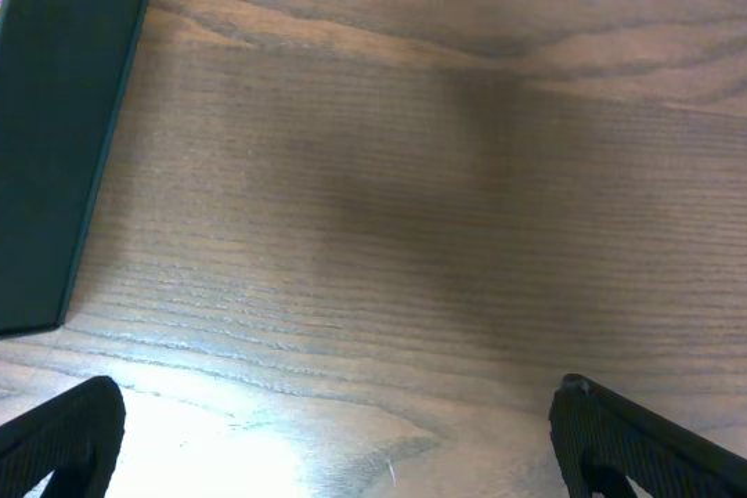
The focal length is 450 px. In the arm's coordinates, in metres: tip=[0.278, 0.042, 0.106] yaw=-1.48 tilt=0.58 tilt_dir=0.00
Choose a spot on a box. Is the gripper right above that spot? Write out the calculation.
Box: at (0, 262)
Spot straight below the gripper: (315, 357)
Error right in the image: about -0.111 m
Error up in the image: about 0.037 m
Image right, in the arm's axes = (cos(yaw), sin(yaw)) = (cos(-1.48), sin(-1.48)) = (0.091, -0.996)
Image up, in the arm's axes = (-sin(yaw), cos(yaw)) = (0.996, 0.091)
Move = error right * image right + error up * image up = -0.111 * (0.091, -0.996) + 0.037 * (0.996, 0.091) = (0.027, 0.114) m
New position = tip + move = (0.278, 0.042) + (0.027, 0.114) = (0.305, 0.156) m
Length of the move = sqrt(0.027^2 + 0.114^2) = 0.117 m
Lined up (within 0.02 m)? 0.117 >= 0.02, so no
